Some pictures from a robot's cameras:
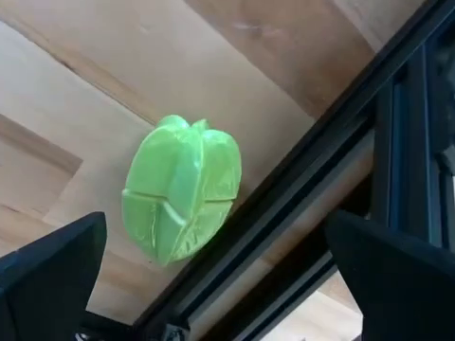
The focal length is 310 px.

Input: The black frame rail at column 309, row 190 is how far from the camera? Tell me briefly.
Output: Its depth is about 163 mm.
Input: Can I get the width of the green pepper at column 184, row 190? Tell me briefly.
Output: 52 mm, roughly.
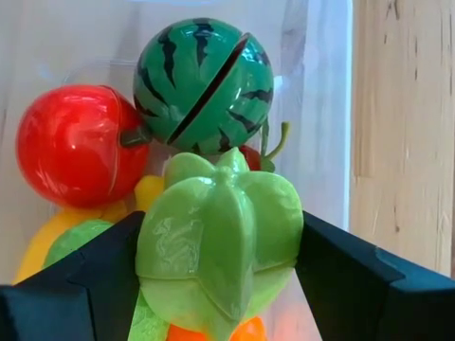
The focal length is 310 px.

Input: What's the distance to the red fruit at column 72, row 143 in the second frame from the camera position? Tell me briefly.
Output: It's about 133 mm away.
